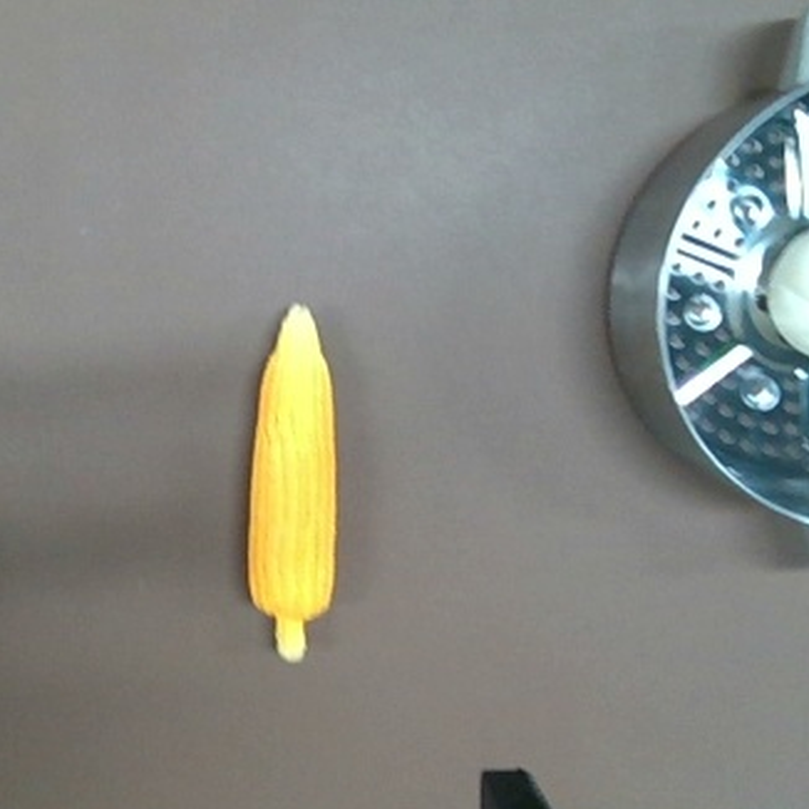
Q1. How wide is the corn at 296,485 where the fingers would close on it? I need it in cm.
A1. 5.1 centimeters

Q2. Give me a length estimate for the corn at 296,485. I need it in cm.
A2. 21.1 centimeters

